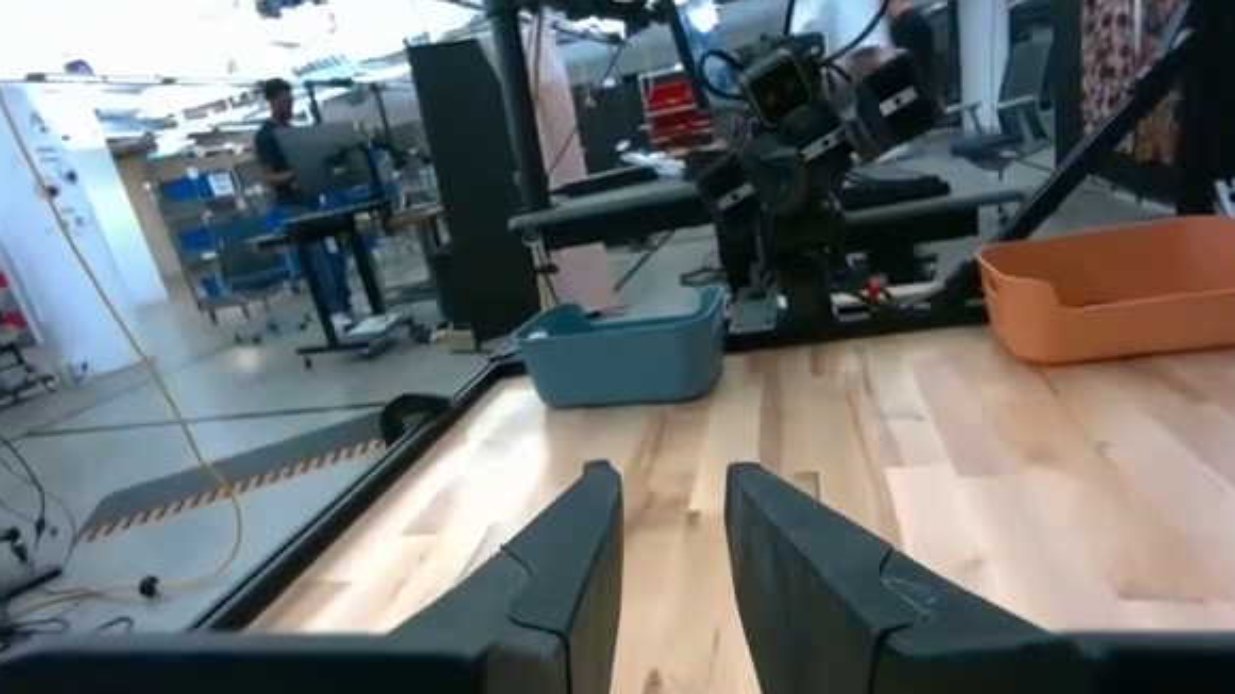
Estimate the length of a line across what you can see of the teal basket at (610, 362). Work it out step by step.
Real size ~ 18.8 cm
Opposite edges: (527, 364), (722, 341)
Apparent size = sqrt((722 - 527)**2 + (364 - 341)**2) = 196 px
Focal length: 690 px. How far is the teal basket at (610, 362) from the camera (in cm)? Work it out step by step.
Depth = focal length * real size / apparent size = 690 * 18.8 / 196 = 66.2 cm
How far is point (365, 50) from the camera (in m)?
4.746
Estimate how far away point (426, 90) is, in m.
3.475
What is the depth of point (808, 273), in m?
0.726
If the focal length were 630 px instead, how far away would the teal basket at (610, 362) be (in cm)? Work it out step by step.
Depth = focal length * real size / apparent size = 630 * 18.8 / 196 = 60.4 cm
